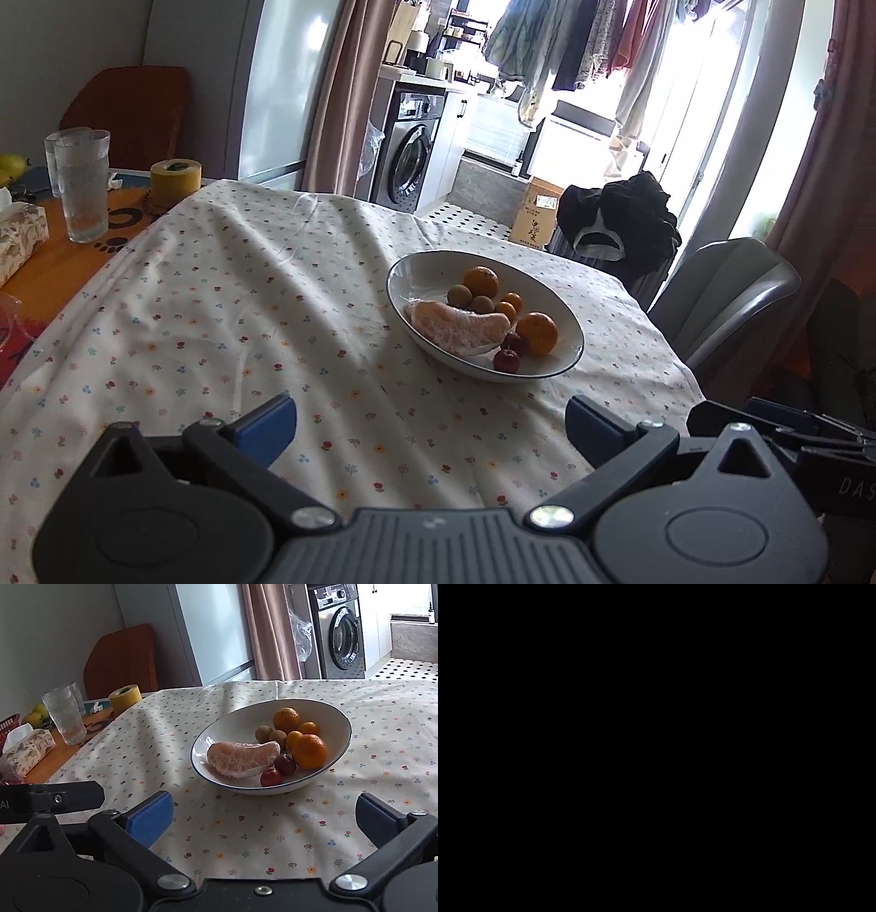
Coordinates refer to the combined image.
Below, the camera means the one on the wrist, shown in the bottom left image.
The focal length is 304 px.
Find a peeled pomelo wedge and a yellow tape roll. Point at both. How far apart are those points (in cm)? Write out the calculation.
Peeled pomelo wedge: pixel (241, 757), depth ≈ 36.2 cm
Yellow tape roll: pixel (125, 698), depth ≈ 66.1 cm
Offset in the image plane ≈ 31.4 cm
Depth offset = 66.1 − 36.2 = 29.9 cm
Total distance = √(offset in the image plane² + depth offset²) = √(31.4² + 29.9²) = 43.4 cm
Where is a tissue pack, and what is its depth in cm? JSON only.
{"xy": [26, 753], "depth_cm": 50.1}
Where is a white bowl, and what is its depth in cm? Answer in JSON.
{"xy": [331, 714], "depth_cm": 40.5}
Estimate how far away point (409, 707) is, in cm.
43.7
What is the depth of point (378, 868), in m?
0.06
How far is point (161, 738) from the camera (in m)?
0.49
